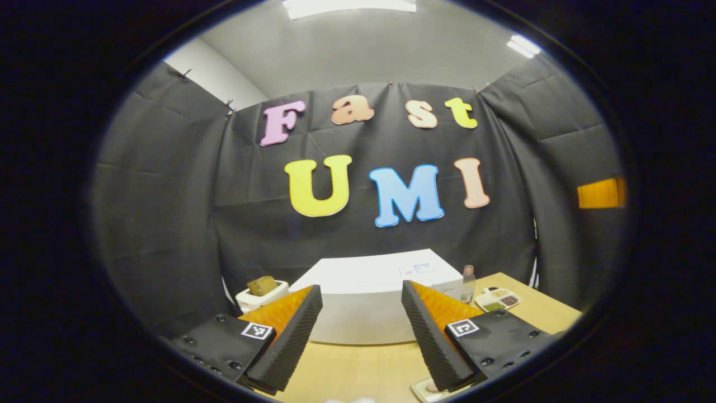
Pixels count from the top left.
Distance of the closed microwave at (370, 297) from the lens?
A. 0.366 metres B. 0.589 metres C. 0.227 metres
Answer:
A
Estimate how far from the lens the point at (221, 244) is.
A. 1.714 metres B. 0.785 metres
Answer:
B
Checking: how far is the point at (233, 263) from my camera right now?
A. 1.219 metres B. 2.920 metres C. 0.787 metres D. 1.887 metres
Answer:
C
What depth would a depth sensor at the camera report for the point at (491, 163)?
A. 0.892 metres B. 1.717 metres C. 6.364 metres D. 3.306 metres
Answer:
A
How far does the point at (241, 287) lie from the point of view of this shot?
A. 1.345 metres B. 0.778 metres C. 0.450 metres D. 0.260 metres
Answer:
B
